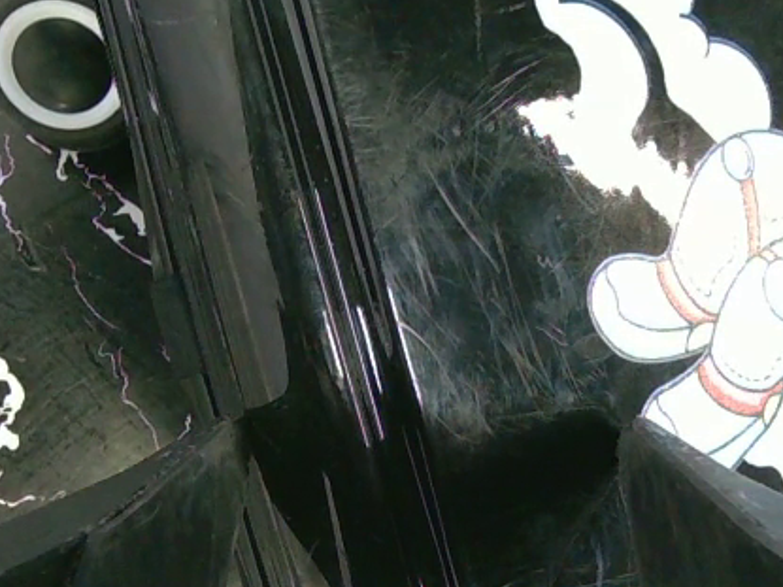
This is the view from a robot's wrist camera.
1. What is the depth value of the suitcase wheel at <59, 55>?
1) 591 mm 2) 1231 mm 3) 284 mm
3
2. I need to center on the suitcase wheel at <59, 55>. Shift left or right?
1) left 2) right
1
